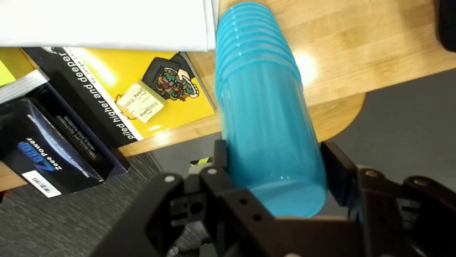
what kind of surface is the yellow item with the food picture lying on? a light wooden tabletop
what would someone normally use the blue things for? drinking from
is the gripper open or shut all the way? it's partly open, with its jaws on either side of the blue cups.
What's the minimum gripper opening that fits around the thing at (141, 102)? 0.051 m.
